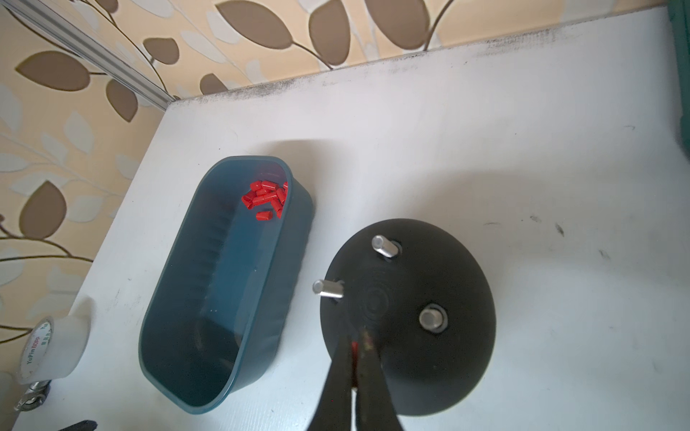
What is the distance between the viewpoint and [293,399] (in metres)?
0.250

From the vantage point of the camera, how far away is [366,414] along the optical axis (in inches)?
2.44

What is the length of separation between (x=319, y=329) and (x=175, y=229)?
13.33 inches

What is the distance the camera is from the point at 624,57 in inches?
8.85

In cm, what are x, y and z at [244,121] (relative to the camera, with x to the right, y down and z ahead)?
(-19.8, -15.6, 44.8)

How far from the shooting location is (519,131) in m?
0.242

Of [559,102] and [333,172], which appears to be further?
[333,172]

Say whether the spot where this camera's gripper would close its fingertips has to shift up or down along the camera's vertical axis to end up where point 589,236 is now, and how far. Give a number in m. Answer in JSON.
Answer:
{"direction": "up", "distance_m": 0.032}

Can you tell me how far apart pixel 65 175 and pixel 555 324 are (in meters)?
0.852

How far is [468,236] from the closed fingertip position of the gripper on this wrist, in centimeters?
17.7

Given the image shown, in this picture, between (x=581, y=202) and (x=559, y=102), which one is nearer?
(x=581, y=202)

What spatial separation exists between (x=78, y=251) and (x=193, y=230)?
0.469 metres

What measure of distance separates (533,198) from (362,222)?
165 millimetres

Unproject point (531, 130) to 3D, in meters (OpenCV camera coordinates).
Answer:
(0.178, -0.074, 0.238)

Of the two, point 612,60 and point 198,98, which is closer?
point 612,60

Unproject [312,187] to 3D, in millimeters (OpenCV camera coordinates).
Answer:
(-52, -30, 329)

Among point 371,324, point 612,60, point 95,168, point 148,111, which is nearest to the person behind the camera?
point 371,324

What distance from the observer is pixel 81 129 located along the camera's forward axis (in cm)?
53.3

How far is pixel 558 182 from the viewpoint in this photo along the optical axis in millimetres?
215

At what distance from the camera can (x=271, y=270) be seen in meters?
0.238

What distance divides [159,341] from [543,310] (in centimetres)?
39.7

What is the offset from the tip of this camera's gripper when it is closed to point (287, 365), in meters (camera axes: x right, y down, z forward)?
(-0.070, 0.107, 0.168)

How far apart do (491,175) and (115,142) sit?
2.617ft

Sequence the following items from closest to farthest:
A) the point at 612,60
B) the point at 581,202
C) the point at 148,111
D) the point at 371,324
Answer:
the point at 371,324 → the point at 581,202 → the point at 612,60 → the point at 148,111

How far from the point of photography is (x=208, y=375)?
271mm

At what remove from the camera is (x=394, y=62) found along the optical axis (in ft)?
1.119

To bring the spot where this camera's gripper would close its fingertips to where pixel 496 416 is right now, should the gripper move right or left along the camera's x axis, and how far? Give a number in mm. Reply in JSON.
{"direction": "right", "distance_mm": 109}
